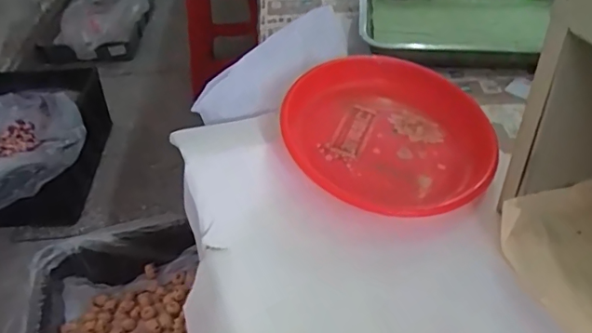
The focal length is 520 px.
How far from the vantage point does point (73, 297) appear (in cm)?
107.2

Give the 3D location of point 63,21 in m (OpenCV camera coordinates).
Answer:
(-1.136, -0.708, 2.551)

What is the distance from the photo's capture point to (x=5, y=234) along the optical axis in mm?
1575

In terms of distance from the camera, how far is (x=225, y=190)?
544mm

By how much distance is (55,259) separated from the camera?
102.5 centimetres

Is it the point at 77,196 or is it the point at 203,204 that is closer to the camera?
the point at 203,204

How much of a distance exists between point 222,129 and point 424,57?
0.973ft

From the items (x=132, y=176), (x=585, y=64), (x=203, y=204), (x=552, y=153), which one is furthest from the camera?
(x=132, y=176)

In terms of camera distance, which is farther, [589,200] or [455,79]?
[455,79]

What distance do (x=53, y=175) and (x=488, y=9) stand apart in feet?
3.82

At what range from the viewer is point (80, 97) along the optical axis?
6.062ft

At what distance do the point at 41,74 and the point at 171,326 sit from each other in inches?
55.25

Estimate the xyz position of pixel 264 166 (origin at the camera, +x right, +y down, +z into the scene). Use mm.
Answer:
(-33, 0, 557)

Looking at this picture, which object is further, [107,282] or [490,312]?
[107,282]

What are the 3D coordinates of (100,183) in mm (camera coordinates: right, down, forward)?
(-614, 54, 1642)

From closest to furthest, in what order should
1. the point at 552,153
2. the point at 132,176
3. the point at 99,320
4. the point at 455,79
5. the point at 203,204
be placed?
the point at 552,153
the point at 203,204
the point at 455,79
the point at 99,320
the point at 132,176

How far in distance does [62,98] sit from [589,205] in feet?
5.54

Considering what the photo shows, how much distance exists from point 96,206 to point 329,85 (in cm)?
122.8

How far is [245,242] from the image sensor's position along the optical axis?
505 mm

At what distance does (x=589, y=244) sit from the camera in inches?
18.93

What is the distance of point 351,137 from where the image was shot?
58.7 centimetres

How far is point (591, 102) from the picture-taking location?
0.45 metres

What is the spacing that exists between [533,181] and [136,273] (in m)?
0.83
